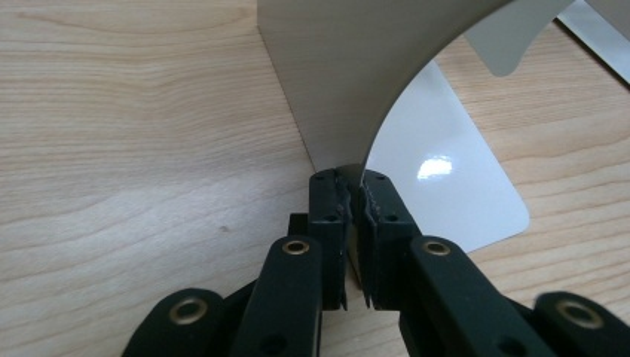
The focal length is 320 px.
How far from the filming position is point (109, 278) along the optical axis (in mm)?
100

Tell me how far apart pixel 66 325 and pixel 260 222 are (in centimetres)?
6.4

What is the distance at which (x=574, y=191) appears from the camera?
0.151 metres

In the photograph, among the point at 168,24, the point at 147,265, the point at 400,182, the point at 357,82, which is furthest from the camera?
the point at 168,24

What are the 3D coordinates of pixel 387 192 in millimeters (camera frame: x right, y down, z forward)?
(20, 4, 88)

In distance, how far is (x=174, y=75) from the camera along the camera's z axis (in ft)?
0.457

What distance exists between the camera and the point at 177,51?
14.6 cm

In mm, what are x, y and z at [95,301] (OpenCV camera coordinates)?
(-66, 37, 96)

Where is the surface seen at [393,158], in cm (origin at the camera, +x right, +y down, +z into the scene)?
(3.4, -0.8, 13.7)

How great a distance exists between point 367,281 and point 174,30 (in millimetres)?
142

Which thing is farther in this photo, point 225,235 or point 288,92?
point 288,92

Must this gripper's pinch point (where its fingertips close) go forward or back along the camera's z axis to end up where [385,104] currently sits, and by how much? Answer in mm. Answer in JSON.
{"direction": "back", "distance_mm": 41}

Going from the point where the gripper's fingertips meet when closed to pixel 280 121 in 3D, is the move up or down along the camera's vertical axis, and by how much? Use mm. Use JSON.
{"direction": "up", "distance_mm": 31}

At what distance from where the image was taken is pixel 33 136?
4.57 inches

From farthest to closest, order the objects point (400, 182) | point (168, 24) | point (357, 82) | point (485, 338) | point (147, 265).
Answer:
point (168, 24)
point (400, 182)
point (147, 265)
point (357, 82)
point (485, 338)

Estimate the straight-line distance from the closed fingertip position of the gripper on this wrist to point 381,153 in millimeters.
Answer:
31

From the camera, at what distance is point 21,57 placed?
13.0 centimetres

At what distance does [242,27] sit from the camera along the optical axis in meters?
0.160

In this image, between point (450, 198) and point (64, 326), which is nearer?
point (64, 326)

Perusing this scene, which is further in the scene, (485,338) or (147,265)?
(147,265)

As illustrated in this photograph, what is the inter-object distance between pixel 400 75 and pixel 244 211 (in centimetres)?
7.5

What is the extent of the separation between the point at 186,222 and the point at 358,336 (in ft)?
0.229

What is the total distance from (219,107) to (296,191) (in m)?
0.049

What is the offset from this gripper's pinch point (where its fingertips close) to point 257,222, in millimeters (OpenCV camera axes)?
(-31, 9, 4)

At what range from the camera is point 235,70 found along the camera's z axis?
147 mm

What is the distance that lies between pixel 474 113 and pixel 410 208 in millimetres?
73

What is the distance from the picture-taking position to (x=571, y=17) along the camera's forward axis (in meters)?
0.225
